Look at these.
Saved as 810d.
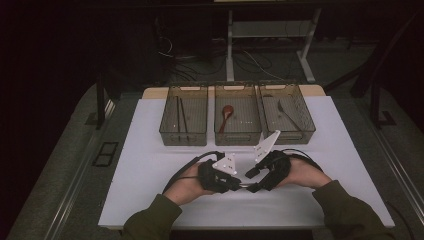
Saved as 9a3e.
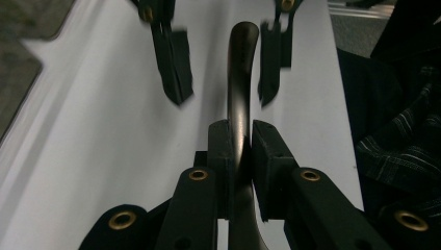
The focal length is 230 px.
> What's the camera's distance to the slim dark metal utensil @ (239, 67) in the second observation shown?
roughly 12.1 centimetres
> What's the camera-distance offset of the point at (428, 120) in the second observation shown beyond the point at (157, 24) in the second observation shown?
roughly 12.1 centimetres
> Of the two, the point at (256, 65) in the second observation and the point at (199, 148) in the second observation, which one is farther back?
the point at (256, 65) in the second observation
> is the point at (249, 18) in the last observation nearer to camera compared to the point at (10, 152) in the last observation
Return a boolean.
false
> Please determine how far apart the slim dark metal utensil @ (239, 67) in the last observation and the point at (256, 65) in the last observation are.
roughly 8.8 centimetres
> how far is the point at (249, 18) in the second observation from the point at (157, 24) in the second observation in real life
roughly 13.6 centimetres
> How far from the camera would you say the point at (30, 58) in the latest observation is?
roughly 18.3 centimetres
